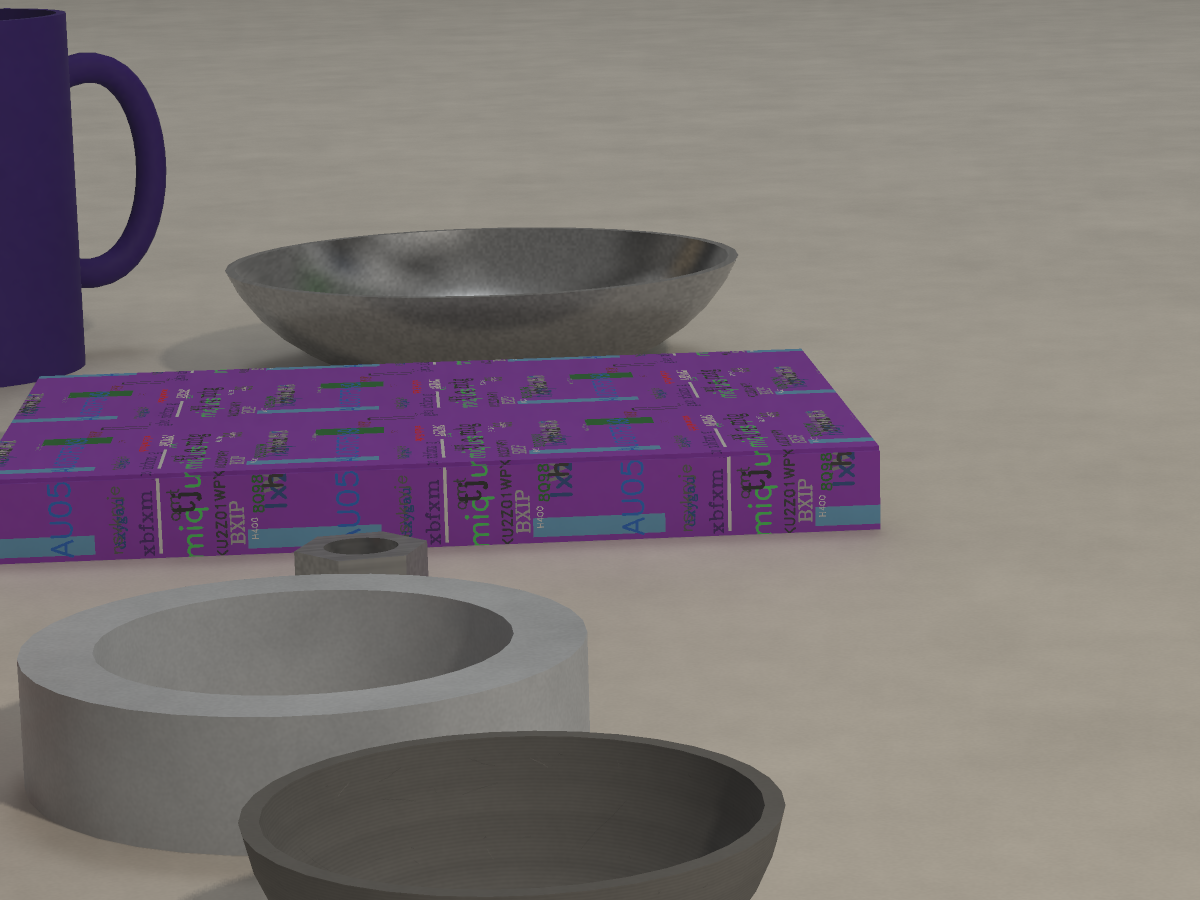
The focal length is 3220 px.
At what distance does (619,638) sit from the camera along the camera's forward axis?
0.67 meters

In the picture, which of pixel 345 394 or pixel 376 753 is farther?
pixel 345 394

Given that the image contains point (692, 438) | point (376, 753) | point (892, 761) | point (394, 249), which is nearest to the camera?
point (376, 753)

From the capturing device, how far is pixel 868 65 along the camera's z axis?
7.114 feet

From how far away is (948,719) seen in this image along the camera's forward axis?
60.8cm

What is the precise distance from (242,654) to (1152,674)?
0.586 feet

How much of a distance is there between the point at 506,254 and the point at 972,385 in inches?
7.40

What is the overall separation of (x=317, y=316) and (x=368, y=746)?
0.42 meters

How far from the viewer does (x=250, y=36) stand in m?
2.63

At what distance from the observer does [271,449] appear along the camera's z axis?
78.3 cm

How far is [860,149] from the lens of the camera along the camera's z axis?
1633 millimetres

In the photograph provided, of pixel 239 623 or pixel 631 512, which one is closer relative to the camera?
pixel 239 623

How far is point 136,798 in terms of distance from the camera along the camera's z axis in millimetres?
543

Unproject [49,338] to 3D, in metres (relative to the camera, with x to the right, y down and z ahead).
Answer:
(-0.173, -0.035, 1.010)

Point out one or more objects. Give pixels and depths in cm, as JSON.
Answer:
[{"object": "bowl", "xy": [480, 273], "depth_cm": 107.0}]

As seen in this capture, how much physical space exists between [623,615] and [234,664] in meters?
0.11

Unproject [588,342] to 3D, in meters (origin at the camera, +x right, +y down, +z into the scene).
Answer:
(-0.003, -0.032, 0.947)

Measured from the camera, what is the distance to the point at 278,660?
622 millimetres
